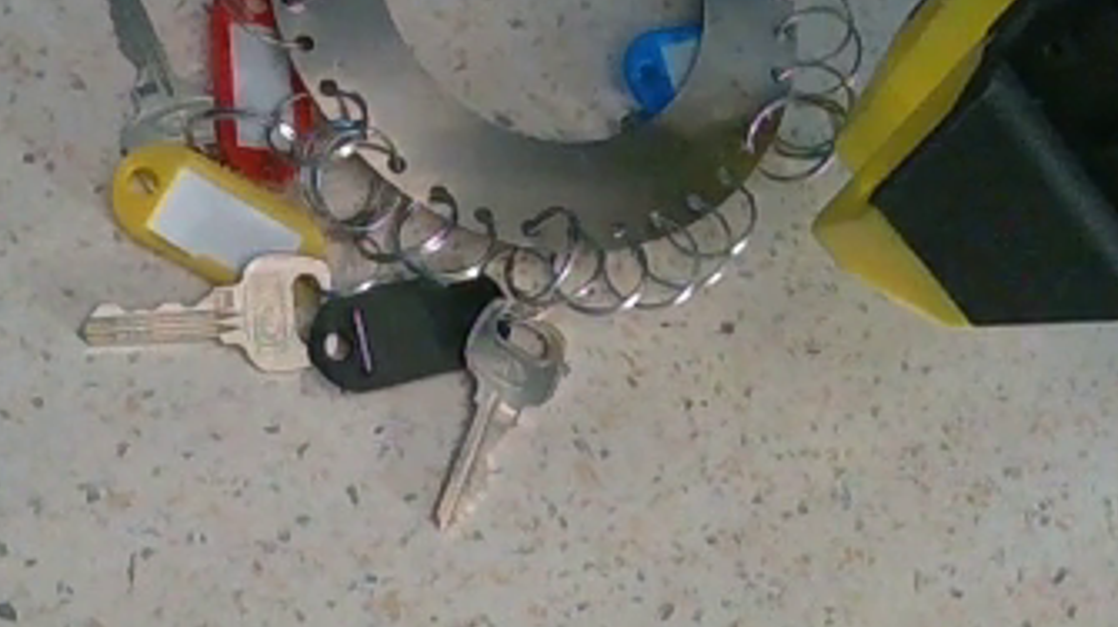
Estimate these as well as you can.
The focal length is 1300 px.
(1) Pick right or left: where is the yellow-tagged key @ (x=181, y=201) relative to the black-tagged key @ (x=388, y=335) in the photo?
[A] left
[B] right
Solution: A
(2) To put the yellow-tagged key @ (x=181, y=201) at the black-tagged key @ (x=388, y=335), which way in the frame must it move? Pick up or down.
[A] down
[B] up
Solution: A
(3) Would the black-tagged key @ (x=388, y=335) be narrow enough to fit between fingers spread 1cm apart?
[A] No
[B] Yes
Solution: A
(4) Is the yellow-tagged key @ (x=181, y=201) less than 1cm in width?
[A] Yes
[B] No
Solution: B
